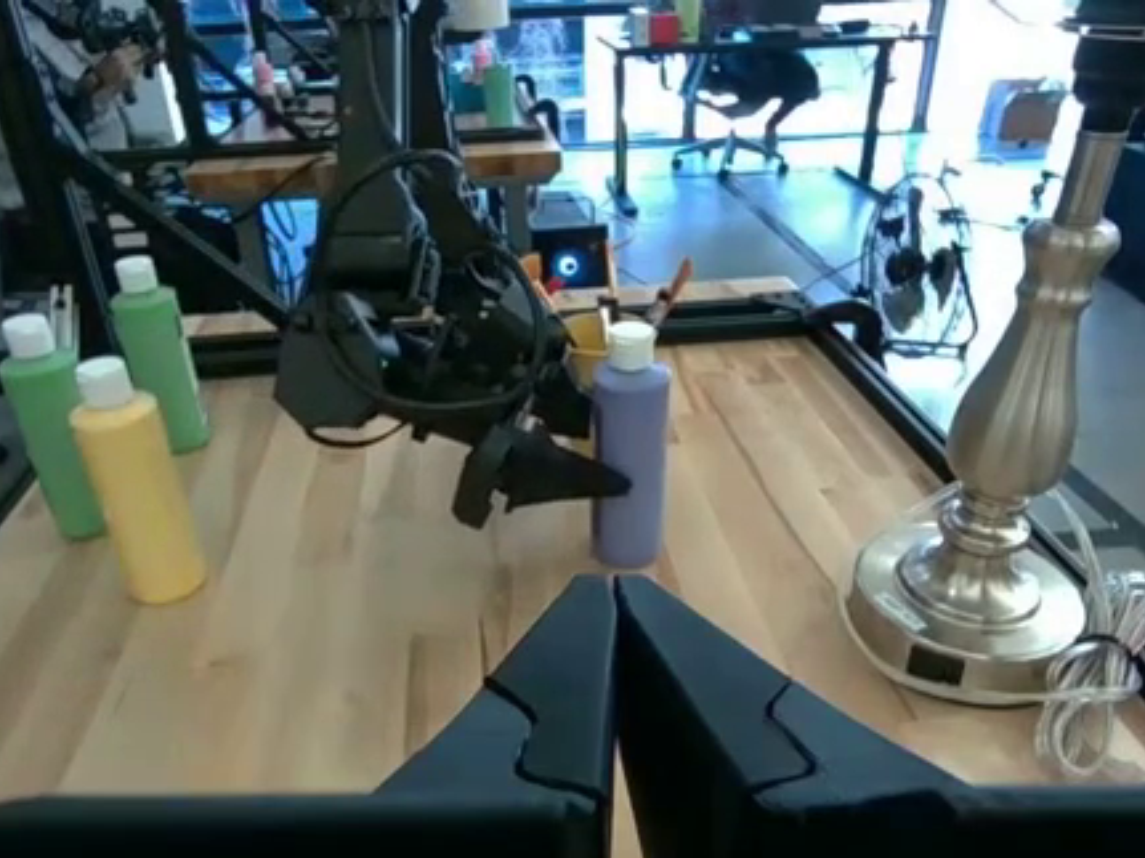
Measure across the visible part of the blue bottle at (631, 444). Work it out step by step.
Actual size ≈ 4.2 cm
Edge pixels: (596, 444), (665, 444)
Size in the image = 665 - 596 = 69 px
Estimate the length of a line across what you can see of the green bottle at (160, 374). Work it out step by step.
Actual size ≈ 16.2 cm
Edge pixels: (131, 256), (180, 452)
Size in the image = sqrt((180 - 131)^2 + (452 - 256)^2) = 202 px
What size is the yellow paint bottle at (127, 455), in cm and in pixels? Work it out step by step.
Actual size ≈ 16.1 cm
Edge pixels: (96, 361), (175, 598)
Size in the image = sqrt((175 - 96)^2 + (598 - 361)^2) = 250 px
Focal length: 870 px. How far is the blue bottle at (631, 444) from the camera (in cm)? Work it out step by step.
Distance from the camera = focal length * actual size / size in the image = 870 * 4.2 / 69 = 53.0 cm
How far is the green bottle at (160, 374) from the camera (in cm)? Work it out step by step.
Distance from the camera = focal length * actual size / size in the image = 870 * 16.2 / 202 = 69.8 cm
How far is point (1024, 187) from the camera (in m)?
3.803
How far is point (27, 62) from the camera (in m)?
0.711
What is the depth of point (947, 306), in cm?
263.7
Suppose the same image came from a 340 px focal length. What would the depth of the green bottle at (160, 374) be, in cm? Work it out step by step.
Distance from the camera = focal length * actual size / size in the image = 340 * 16.2 / 202 = 27.3 cm
